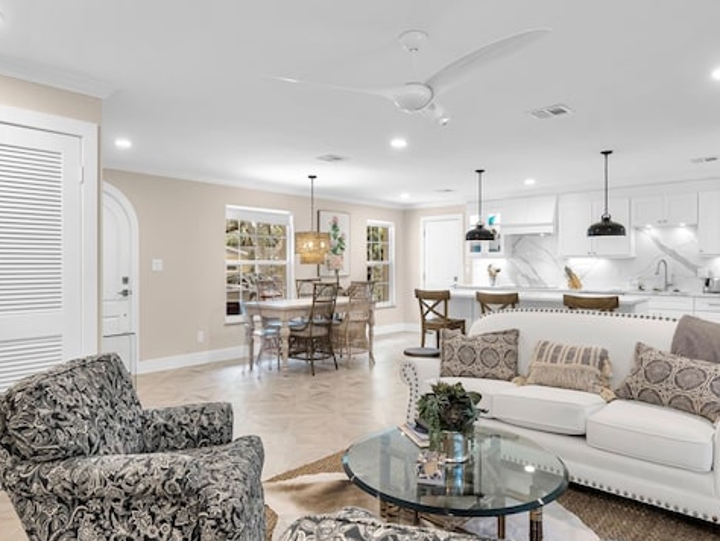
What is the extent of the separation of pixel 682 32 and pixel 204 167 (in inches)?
197

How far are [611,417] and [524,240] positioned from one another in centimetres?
604

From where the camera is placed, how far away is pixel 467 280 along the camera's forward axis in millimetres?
9084

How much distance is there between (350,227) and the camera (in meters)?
8.78

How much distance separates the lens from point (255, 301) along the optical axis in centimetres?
663

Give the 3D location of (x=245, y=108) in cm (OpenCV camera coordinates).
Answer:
(-86, -121, 395)

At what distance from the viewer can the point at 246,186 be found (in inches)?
285

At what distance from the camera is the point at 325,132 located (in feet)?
15.2

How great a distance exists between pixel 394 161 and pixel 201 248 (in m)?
2.75

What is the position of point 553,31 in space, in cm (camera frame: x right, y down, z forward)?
(98, -121, 265)

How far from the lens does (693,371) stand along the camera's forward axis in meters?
2.75

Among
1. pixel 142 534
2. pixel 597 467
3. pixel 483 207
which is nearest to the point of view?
pixel 142 534

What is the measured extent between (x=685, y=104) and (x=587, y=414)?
2.51 m

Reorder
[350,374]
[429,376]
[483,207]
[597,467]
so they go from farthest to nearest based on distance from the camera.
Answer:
[483,207]
[350,374]
[429,376]
[597,467]

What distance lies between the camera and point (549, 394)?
9.94 ft

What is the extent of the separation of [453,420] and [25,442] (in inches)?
60.3

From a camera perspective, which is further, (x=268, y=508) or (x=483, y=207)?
(x=483, y=207)

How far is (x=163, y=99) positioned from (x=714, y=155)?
5501 mm

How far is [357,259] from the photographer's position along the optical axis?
8942mm

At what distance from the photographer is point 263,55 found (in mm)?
2956

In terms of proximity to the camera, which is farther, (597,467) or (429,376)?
(429,376)

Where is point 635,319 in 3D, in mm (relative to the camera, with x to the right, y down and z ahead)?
(1775, 318, 3332)

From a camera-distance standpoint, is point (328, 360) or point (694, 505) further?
point (328, 360)
